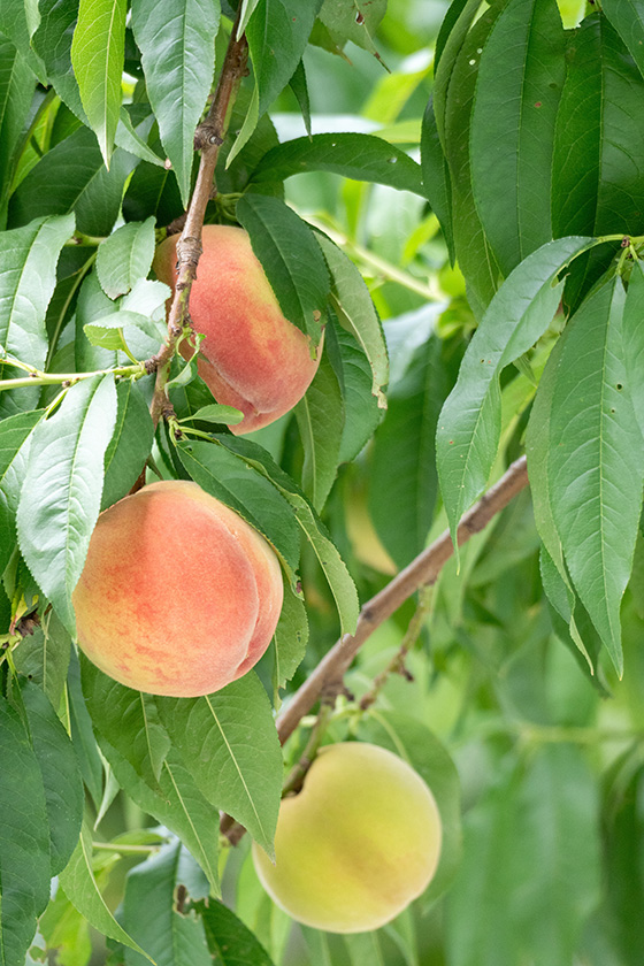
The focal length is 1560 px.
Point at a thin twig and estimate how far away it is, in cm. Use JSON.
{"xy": [196, 217], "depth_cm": 54.1}
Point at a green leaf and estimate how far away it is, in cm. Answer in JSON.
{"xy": [544, 512], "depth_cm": 54.2}
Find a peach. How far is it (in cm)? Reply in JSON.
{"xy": [176, 592], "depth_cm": 50.3}
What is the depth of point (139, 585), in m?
0.502
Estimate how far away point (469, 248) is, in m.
0.582
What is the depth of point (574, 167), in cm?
54.5
